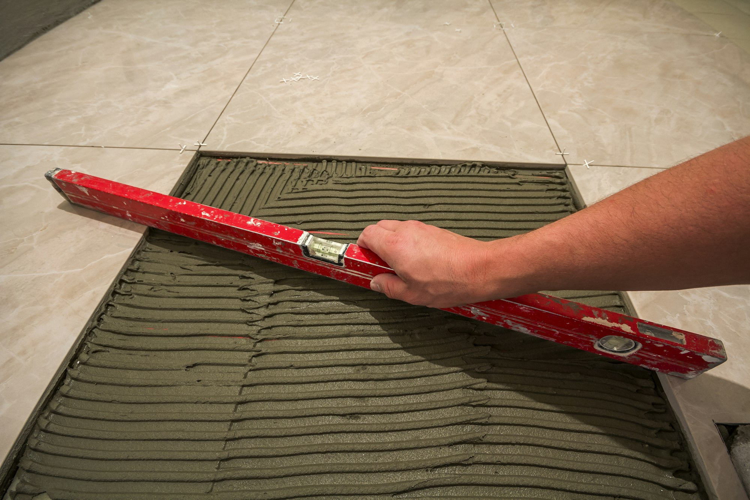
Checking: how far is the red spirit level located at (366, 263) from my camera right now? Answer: About 0.478 metres.
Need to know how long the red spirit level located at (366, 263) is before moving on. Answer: About 0.800 metres.
